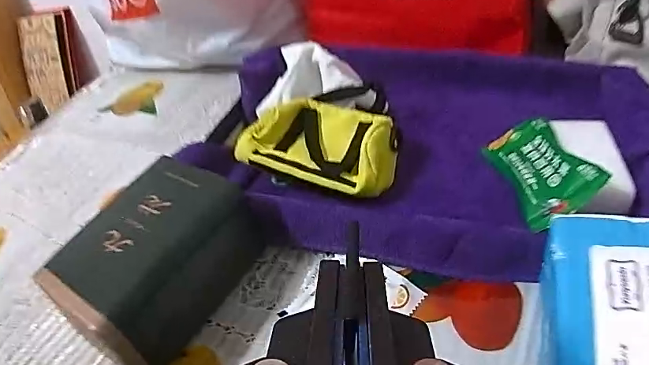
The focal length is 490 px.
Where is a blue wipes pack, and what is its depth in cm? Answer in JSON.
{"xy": [640, 340], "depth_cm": 17.0}
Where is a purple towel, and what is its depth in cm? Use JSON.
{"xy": [459, 183], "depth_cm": 33.9}
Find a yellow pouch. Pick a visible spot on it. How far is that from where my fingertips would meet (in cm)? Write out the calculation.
Where the fingertips would meet: at (354, 285), depth ≈ 12.9 cm
Yellow pouch: at (317, 151), depth ≈ 34.4 cm
Forward = object depth - fingertip depth = 34.4 - 12.9 = 21.5 cm
Right of the fingertips ≈ -2.4 cm
Down from the fingertips ≈ -3.6 cm
Total distance = √(forward² + right² + down²) = √(21.5² + (-2.4)² + (-3.6)²) = 21.9 cm
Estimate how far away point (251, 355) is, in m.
0.254
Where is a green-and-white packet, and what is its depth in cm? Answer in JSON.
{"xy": [553, 167], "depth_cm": 29.4}
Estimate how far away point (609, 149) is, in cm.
30.3
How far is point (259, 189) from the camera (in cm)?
35.2
